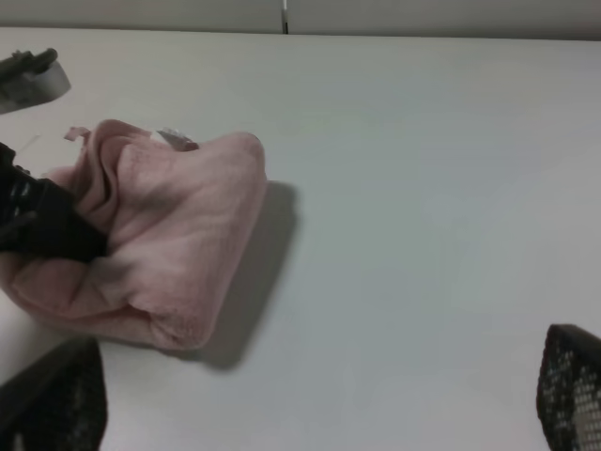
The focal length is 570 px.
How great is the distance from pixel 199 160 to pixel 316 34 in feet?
1.013

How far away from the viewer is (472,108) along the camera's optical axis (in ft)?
1.896

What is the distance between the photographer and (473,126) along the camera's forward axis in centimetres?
56.0

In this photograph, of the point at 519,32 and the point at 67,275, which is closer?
the point at 67,275

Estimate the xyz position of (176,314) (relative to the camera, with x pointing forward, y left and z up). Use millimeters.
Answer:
(379, 83, -58)

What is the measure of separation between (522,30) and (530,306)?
1.196ft

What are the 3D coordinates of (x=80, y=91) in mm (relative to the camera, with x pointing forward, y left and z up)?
(609, 234, 142)

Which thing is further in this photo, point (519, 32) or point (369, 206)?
point (519, 32)

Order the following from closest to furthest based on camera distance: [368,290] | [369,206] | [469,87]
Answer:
[368,290] → [369,206] → [469,87]

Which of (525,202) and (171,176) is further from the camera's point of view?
(525,202)

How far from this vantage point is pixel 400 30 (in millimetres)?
654

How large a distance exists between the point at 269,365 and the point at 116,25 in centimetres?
47.4

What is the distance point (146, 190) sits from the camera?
42.0cm

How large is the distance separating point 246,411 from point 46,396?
30.6 cm

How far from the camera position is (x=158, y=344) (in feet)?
1.313

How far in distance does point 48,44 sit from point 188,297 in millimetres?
443

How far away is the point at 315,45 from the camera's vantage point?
65.5cm

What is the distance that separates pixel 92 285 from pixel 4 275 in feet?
0.176

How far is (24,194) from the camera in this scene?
1.067ft

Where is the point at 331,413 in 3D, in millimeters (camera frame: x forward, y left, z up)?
(375, -19, -123)

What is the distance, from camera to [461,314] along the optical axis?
422 mm

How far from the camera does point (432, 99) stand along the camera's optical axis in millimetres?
588

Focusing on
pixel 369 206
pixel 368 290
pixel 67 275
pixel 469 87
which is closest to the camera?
pixel 67 275
